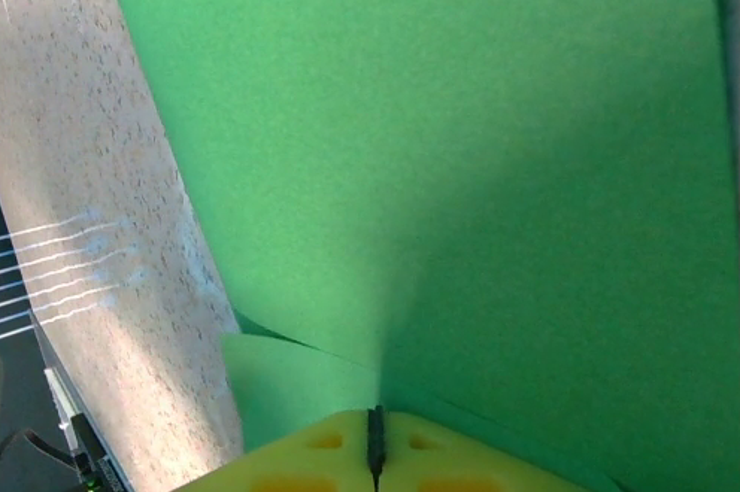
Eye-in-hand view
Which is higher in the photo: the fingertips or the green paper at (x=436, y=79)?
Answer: the green paper at (x=436, y=79)
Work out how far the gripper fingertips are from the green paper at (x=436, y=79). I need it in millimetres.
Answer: 59 mm
